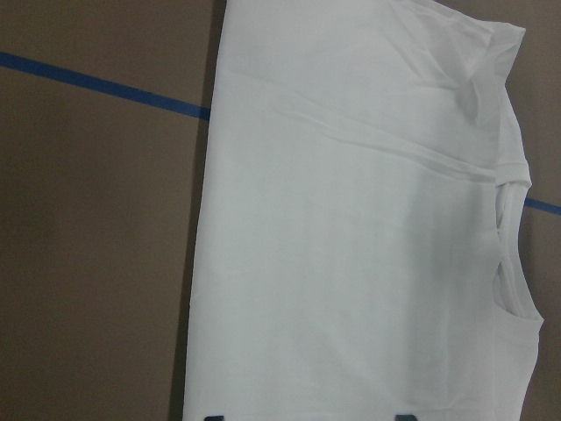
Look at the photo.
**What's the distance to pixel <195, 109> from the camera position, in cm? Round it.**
32 centimeters.

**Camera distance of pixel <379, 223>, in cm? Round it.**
37 centimeters.

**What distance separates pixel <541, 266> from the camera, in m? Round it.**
0.46 meters.

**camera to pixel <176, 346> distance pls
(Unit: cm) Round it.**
29 centimeters.

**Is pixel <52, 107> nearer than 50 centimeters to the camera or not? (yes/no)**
Yes.

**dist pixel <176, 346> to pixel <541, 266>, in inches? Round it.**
16 inches.

